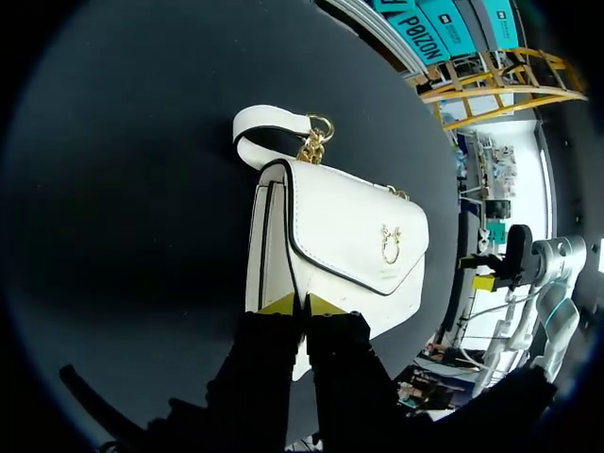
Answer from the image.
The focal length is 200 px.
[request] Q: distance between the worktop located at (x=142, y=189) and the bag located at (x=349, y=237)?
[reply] ~142 millimetres.
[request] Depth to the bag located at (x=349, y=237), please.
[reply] ~127 millimetres.
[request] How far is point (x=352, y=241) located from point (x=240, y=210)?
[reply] ~82 millimetres.
